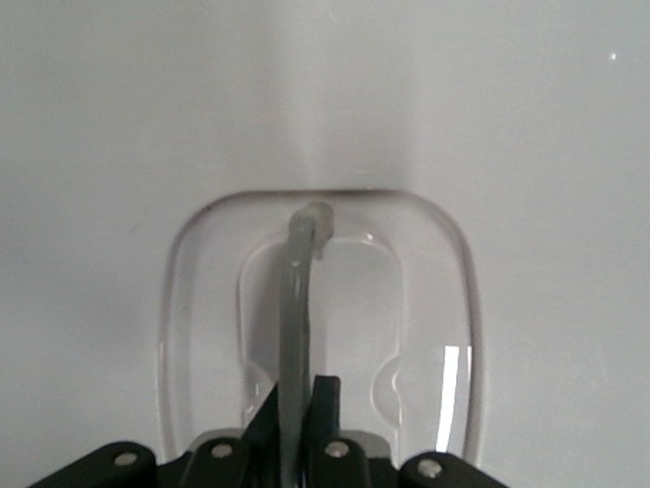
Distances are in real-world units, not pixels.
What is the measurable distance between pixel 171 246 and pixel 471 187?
86mm

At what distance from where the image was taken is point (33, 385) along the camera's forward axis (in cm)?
16.3

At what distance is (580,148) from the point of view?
0.507ft

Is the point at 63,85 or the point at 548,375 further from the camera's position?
the point at 548,375

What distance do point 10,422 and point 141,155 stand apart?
87 millimetres

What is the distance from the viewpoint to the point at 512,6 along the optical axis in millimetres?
146

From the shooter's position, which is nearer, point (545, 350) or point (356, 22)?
point (356, 22)

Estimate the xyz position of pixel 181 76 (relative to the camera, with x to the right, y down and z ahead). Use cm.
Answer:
(-3.8, -4.5, 14.8)

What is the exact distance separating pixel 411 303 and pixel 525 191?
0.046 metres

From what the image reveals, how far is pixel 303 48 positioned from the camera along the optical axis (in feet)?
0.483

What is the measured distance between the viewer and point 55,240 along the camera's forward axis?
15.5 centimetres

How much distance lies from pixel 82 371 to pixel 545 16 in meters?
0.164

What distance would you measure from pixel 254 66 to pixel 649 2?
4.32 inches

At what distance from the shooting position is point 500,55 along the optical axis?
14.9 centimetres

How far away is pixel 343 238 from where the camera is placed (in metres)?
0.161

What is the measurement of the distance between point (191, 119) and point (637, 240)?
0.133 meters

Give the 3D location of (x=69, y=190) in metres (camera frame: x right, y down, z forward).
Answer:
(-0.070, -0.015, 0.152)

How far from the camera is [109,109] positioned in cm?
14.8

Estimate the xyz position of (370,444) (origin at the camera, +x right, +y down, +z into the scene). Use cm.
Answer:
(1.4, 6.2, 17.4)

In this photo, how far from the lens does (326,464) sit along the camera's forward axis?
0.114 m
